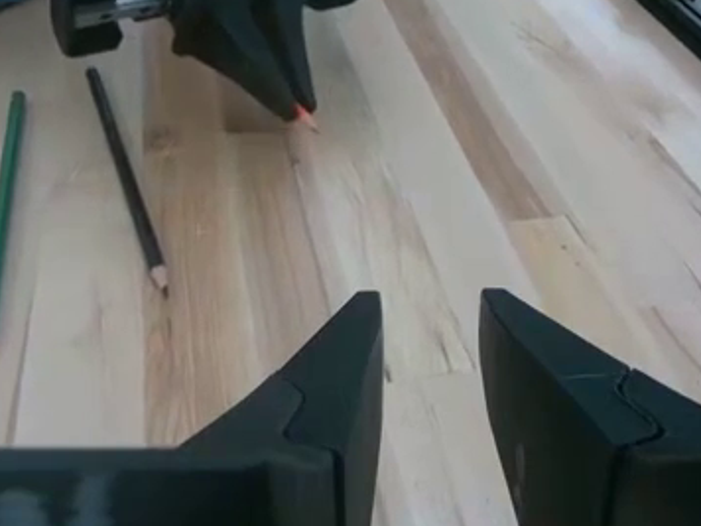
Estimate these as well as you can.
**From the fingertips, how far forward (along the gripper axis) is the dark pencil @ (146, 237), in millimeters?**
172

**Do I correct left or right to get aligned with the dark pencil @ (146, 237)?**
left

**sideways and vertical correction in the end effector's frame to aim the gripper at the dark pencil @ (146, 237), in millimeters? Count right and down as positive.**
-113, 62

